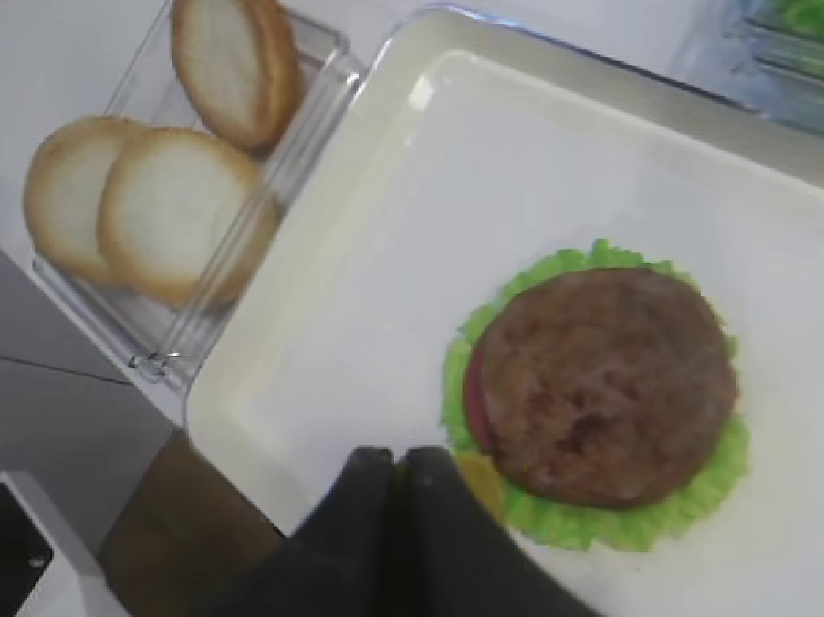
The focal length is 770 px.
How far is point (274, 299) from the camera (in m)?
0.401
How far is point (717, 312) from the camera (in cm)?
30.2
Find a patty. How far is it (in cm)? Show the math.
Location: (604, 391)
Edge pixels: (463, 388), (736, 388)
Span in pixels = 736 - 463 = 273 px
True span: about 9.9 cm
Depth = focal length * true span / span in pixels = 770 * 9.9 / 273 = 27.9 cm
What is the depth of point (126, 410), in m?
1.466
